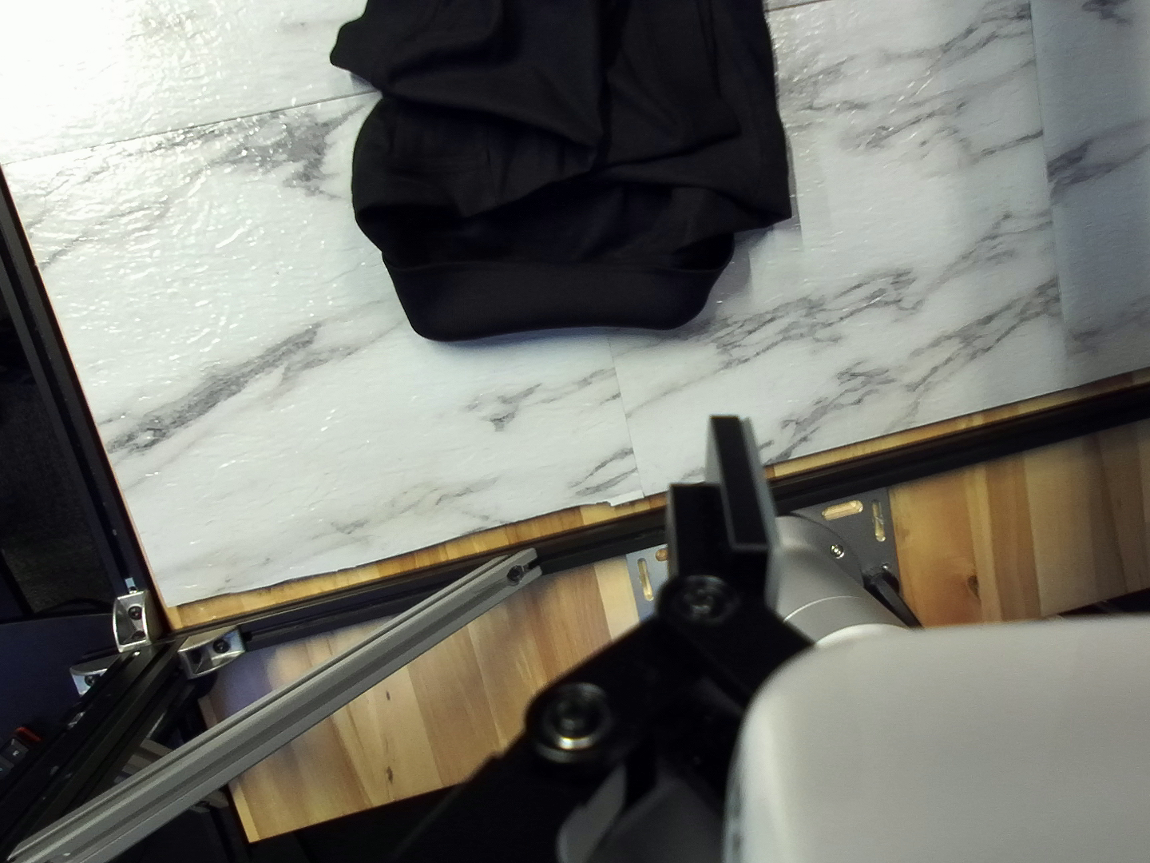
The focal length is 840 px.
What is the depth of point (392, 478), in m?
0.527
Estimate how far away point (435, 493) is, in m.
0.533
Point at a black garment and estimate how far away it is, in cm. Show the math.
Position in the image: (570, 145)
Edge pixels: (354, 173), (784, 149)
Apparent size = √((784 - 354)² + (173 - 149)²) = 431 px
True size ≈ 25.1 cm
Distance = focal length × true size / apparent size = 840 × 25.1 / 431 = 48.9 cm
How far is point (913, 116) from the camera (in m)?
0.534
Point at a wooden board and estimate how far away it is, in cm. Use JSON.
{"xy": [1039, 531], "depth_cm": 61.1}
